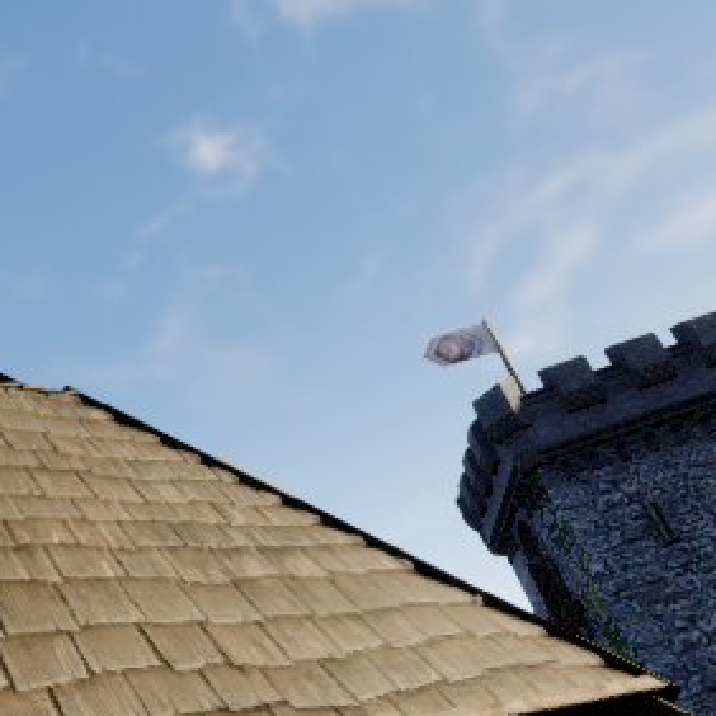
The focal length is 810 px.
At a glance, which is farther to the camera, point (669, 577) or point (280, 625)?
point (669, 577)

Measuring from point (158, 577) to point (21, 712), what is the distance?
4.31ft

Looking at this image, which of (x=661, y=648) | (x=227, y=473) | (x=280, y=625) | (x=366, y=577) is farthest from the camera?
(x=661, y=648)

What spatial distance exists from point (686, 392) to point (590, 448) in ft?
12.8

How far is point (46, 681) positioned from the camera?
2.76 meters

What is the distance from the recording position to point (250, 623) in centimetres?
379

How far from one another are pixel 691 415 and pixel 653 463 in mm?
2342

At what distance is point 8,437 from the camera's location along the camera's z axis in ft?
15.6

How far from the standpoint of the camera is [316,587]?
14.5 feet

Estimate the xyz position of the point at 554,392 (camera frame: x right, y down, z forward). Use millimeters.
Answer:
(6828, 1494, 31566)

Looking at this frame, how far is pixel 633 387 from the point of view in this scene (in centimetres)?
3160

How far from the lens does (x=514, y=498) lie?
33.1 meters

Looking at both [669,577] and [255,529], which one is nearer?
[255,529]

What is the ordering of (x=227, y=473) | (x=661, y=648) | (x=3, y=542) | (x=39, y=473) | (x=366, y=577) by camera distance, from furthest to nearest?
(x=661, y=648) → (x=227, y=473) → (x=366, y=577) → (x=39, y=473) → (x=3, y=542)

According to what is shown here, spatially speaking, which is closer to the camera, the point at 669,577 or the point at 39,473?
the point at 39,473

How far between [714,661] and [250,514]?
2629 cm

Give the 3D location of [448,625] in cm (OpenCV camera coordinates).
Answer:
(47, 150, 453)

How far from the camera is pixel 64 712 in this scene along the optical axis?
104 inches

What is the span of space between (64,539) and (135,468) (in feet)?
4.20

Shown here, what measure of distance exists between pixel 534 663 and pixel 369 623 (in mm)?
966

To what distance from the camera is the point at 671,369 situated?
31482 millimetres

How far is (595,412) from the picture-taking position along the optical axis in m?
31.1

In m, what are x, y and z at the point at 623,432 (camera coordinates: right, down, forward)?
(8.94, 2.88, 30.77)
